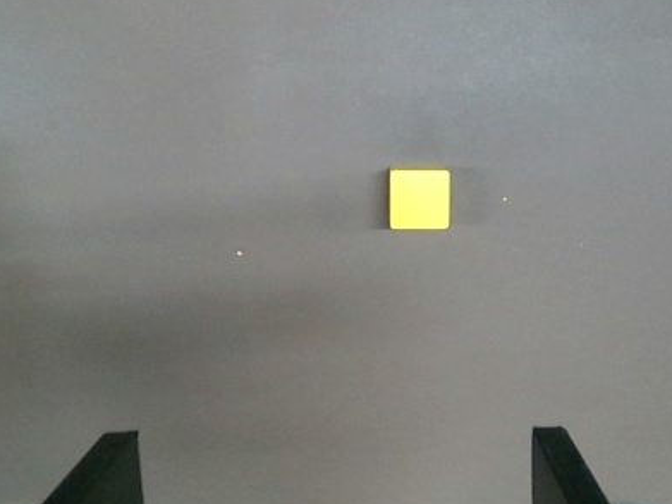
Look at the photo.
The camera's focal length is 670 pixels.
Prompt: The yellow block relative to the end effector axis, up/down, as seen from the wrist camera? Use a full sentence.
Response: Viewed through the wrist-mounted camera, the yellow block is displaced vertically from the gripper's boresight by 0.011 metres up.

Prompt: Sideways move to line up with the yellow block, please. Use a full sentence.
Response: In the left-right direction, the yellow block is displaced from the claw by 0.048 metres right.

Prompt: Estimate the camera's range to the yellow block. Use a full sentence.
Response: The yellow block lies at roughly 0.569 metres from the camera.

